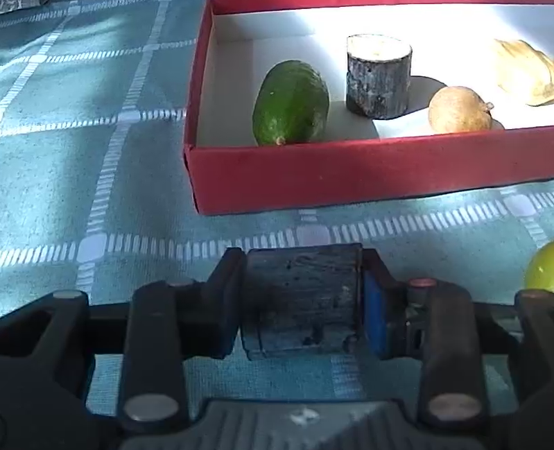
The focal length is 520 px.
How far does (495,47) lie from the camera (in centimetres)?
26.2

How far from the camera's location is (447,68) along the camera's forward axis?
29.1cm

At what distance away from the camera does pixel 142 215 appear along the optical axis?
0.212m

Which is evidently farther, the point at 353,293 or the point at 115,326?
the point at 353,293

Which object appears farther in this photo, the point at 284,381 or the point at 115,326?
the point at 284,381

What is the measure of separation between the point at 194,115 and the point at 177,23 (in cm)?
19.6

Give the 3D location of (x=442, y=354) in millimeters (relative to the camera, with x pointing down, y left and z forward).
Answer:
(21, -26, 78)

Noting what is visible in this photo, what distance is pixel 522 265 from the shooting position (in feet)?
0.597

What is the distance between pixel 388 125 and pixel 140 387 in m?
0.208

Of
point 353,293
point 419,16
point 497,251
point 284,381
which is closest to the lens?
point 353,293

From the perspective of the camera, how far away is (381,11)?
332mm

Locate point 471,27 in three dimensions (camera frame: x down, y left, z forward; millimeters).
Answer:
(-138, -139, 331)

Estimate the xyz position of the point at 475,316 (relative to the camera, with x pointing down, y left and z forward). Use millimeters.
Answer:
(19, -39, 97)

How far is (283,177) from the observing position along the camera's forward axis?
198mm

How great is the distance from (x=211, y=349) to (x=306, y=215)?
0.115 metres

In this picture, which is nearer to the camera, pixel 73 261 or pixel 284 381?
pixel 284 381

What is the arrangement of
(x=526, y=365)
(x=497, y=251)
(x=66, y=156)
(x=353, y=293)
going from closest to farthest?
(x=526, y=365)
(x=353, y=293)
(x=497, y=251)
(x=66, y=156)

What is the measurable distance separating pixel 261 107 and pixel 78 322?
5.05 inches

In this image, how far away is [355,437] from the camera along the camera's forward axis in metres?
0.060

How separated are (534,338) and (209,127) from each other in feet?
0.680

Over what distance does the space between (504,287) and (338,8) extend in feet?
0.778

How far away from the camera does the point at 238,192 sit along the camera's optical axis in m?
0.203

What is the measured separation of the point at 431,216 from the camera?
20.7cm
